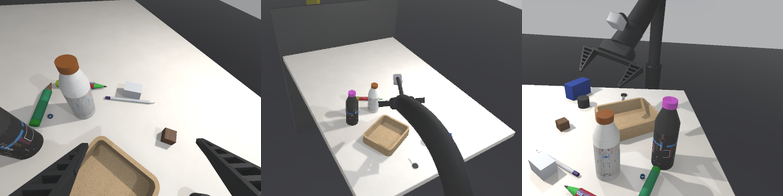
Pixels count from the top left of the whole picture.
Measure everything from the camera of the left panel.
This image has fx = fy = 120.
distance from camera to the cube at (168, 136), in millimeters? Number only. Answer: 250
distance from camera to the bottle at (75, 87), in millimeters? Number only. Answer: 189
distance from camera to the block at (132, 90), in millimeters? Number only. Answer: 303
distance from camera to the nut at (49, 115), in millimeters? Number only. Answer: 268
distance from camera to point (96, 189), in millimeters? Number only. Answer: 205
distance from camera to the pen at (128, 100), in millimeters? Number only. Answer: 312
